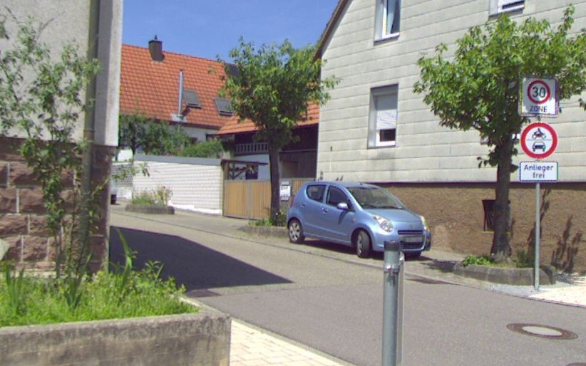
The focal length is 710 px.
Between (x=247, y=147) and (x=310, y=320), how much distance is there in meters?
24.9

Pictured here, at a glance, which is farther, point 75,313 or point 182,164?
point 182,164

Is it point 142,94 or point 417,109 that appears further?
point 142,94

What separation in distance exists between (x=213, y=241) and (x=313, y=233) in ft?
7.28

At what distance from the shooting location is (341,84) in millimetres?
19766

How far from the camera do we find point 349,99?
766 inches

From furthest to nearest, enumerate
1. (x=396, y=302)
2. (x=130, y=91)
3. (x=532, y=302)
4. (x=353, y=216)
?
(x=130, y=91) > (x=353, y=216) > (x=532, y=302) > (x=396, y=302)

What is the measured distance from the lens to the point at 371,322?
769 cm

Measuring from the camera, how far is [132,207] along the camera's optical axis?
2356cm

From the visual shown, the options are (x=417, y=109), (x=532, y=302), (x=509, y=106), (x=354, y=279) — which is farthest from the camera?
(x=417, y=109)

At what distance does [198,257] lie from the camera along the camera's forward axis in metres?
12.1

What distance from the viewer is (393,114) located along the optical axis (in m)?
18.4

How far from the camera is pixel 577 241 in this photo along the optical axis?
552 inches

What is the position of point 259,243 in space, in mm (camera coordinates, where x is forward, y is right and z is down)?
(15440, -752, 1290)

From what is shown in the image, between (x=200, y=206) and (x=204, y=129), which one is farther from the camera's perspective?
(x=204, y=129)

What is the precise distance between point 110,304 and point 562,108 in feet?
38.8

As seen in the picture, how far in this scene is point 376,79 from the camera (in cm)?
1864

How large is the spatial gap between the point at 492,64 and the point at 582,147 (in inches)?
133

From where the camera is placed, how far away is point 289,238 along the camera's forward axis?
16.8 meters

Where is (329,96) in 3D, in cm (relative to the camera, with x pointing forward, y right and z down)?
(1874, 96, -218)

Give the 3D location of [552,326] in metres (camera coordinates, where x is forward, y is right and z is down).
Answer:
(8.30, 3.02, 1.62)

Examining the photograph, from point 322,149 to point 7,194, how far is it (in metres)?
14.0

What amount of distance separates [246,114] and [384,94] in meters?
3.67
